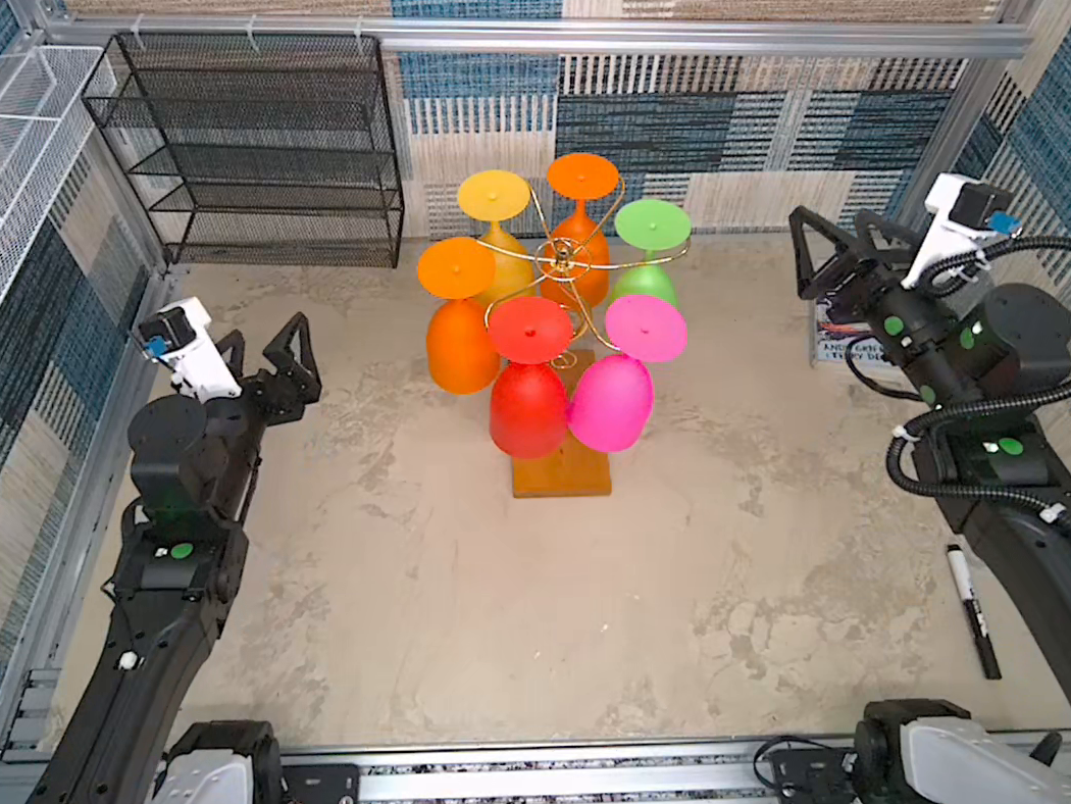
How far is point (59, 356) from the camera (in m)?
1.00
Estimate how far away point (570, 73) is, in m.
1.05
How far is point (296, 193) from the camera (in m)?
1.19
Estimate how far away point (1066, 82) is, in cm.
90.0
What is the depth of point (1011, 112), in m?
1.01
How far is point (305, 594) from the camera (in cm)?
88.6
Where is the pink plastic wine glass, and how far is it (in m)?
(610, 413), 0.784 m
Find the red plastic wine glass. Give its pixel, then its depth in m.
(528, 408), 0.758 m
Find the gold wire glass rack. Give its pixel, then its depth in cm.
(564, 472), 96.1 cm
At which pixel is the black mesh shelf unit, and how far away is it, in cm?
(237, 149), 112.6 cm
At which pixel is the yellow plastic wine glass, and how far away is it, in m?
(495, 196), 0.806 m
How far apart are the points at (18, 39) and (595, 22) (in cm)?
70.1
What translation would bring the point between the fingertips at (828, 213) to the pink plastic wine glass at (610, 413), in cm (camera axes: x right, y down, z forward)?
-18.6, 19.1, 8.3
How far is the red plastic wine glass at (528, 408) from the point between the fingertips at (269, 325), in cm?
26.7
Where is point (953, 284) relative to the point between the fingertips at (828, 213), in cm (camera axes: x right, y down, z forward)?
6.0, 6.8, -9.1
